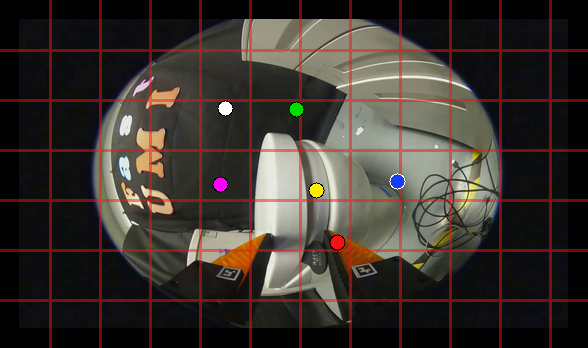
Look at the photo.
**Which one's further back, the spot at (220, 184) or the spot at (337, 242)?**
The spot at (220, 184).

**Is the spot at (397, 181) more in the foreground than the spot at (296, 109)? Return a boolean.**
True

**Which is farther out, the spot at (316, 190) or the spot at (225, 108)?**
The spot at (225, 108).

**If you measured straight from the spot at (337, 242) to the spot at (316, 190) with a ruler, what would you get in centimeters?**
6.2 cm.

